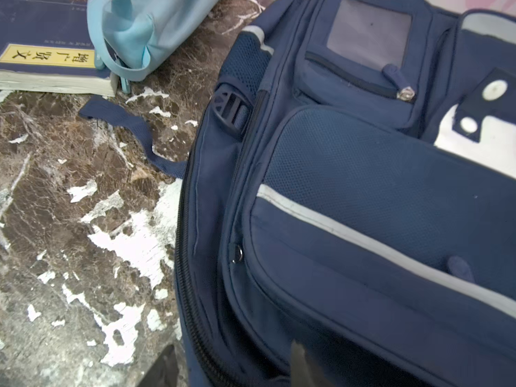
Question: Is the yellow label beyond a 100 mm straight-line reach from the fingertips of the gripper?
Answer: yes

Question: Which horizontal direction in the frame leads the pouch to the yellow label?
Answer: left

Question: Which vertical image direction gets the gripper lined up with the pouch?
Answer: up

